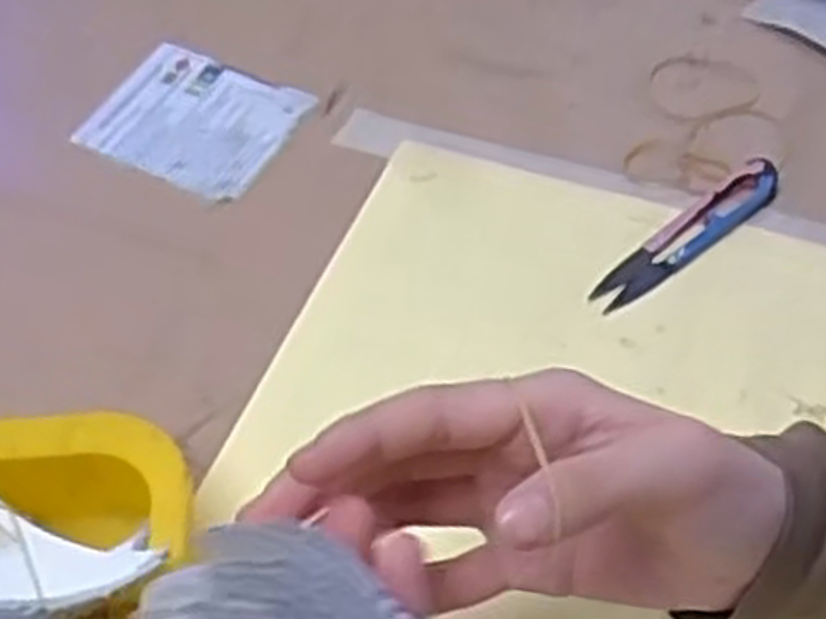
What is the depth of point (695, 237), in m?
0.519
